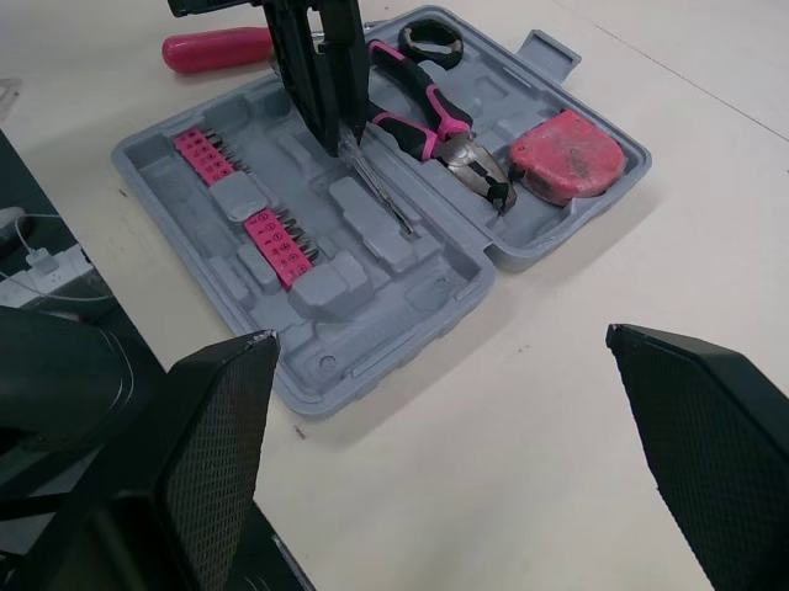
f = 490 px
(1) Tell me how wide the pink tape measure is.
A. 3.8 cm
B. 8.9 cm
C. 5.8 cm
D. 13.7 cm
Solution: C. 5.8 cm
